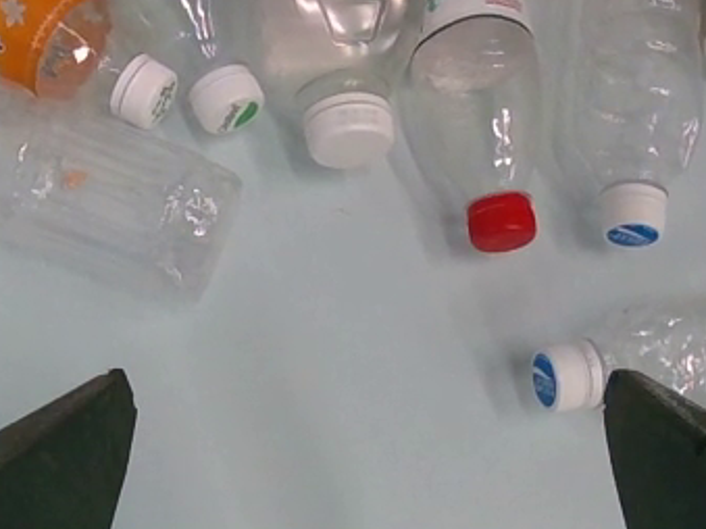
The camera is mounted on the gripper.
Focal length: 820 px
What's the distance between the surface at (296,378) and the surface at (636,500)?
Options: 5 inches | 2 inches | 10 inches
10 inches
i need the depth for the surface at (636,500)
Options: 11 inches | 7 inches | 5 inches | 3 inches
5 inches
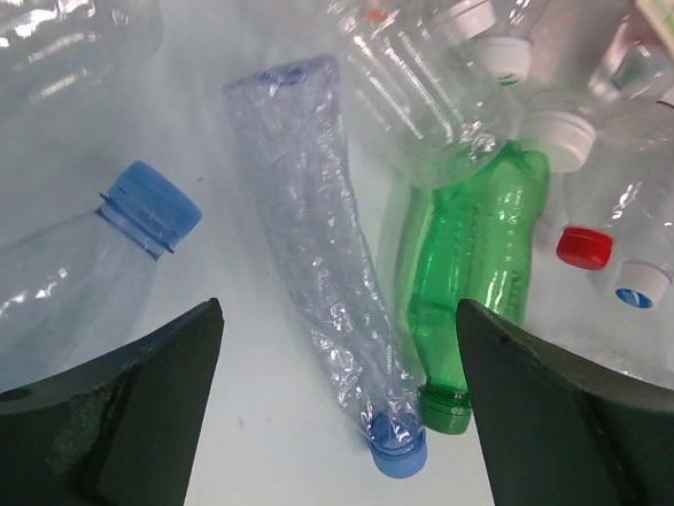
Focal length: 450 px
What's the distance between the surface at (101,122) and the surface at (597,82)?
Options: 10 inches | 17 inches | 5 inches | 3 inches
10 inches
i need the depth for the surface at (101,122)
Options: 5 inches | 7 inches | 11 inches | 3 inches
7 inches
